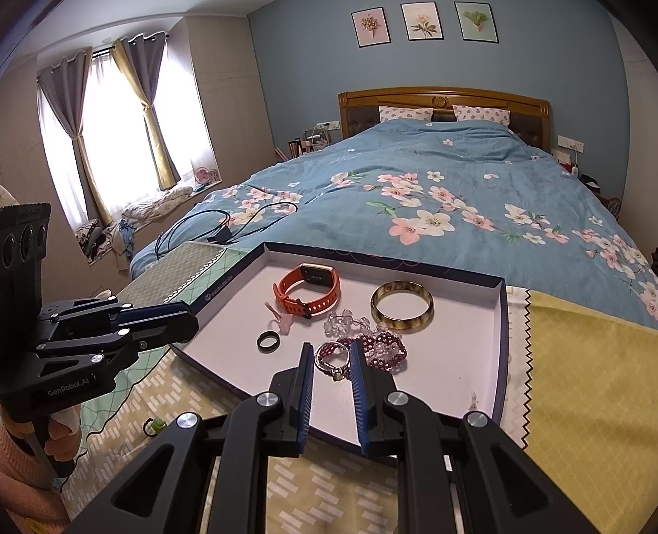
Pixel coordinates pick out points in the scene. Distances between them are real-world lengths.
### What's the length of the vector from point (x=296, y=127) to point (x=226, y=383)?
2.824m

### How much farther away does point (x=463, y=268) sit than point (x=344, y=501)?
0.282m

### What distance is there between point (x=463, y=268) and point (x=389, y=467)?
0.349m

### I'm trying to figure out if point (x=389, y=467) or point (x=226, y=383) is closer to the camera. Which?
point (x=389, y=467)

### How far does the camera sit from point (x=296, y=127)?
2.499m

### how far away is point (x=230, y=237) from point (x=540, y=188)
1.124m

